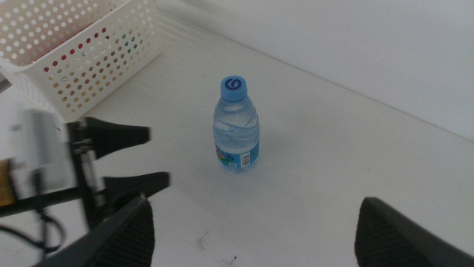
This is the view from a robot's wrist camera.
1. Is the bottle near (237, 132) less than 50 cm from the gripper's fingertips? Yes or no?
Yes
